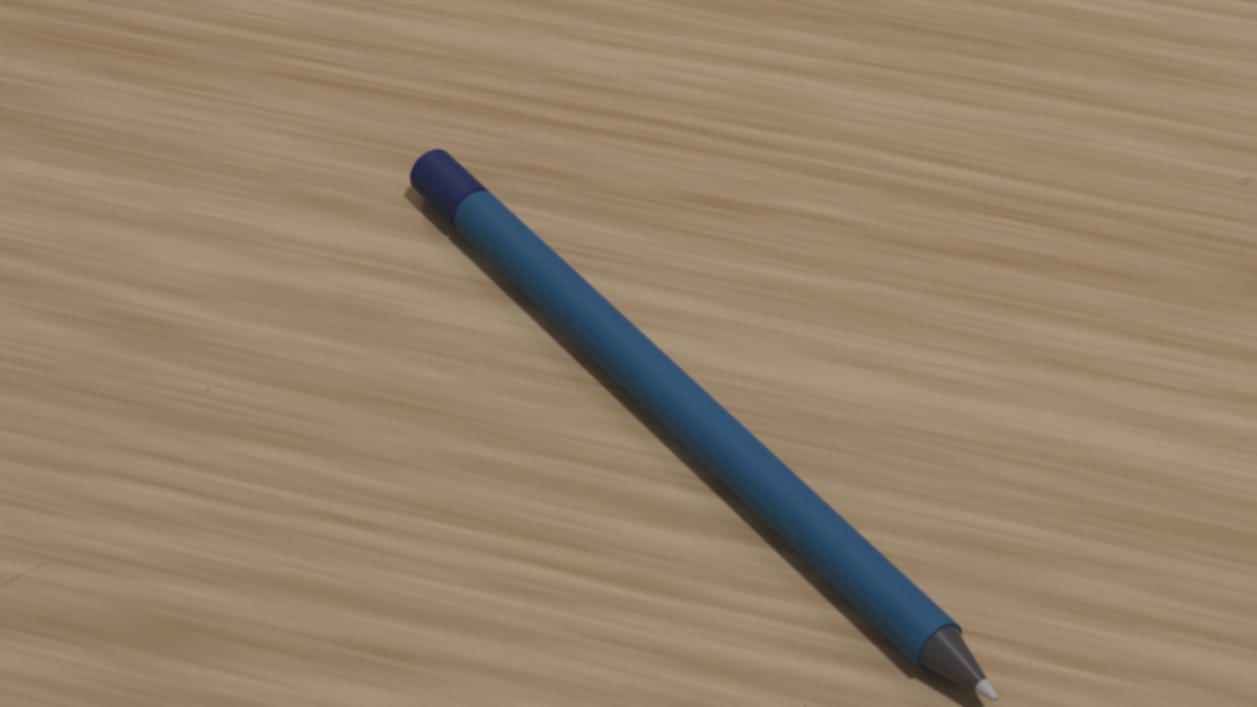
| measured distance the pen near (702, 424) to pixel (817, 549) | 2.8cm |
| distance camera to pixel (822, 26) | 53.5cm |
| viewer distance to the pen near (702, 424) | 45.5cm |
| farther of pixel (817, 549) and pixel (126, 196) | pixel (126, 196) |
| pixel (351, 514) distance to camera | 45.4cm |
| spatial distance pixel (574, 312) to pixel (909, 643) | 8.0cm |
| depth to pixel (574, 312) | 47.4cm |
| pixel (486, 224) z distance from camera | 48.8cm |
